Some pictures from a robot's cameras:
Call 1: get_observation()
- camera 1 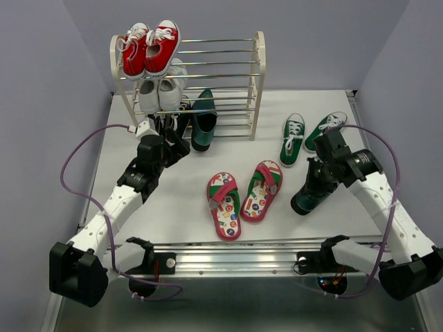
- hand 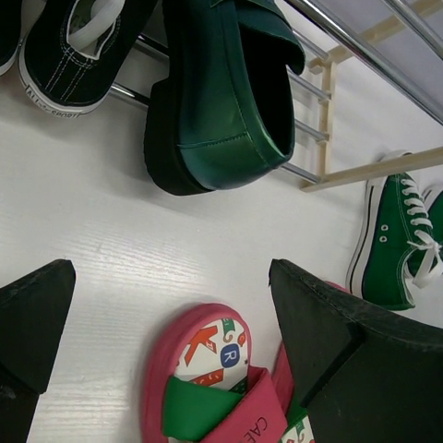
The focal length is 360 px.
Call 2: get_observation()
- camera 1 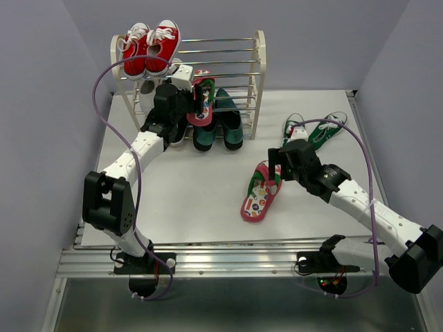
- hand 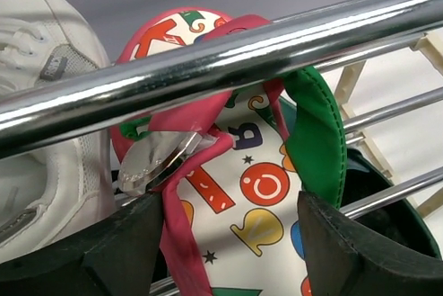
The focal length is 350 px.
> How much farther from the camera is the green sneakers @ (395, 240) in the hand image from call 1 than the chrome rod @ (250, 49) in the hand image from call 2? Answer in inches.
14.7 inches
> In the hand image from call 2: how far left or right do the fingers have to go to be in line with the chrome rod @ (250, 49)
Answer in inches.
right by 0.3 inches
